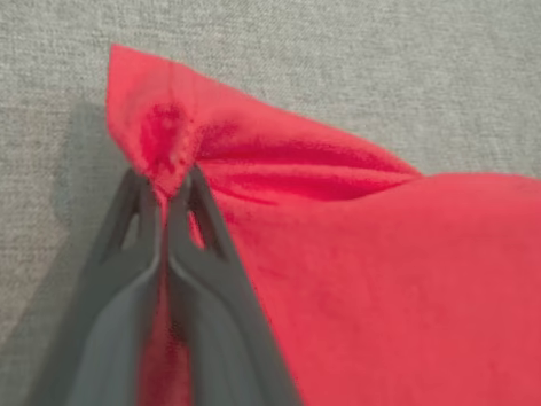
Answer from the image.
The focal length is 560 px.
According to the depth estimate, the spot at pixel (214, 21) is 0.160 m from the camera.
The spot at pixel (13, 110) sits 0.119 m from the camera.
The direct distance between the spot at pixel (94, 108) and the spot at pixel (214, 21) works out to 0.050 m.
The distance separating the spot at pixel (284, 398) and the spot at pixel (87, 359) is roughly 0.023 m.
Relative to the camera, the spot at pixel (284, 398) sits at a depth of 0.066 m.
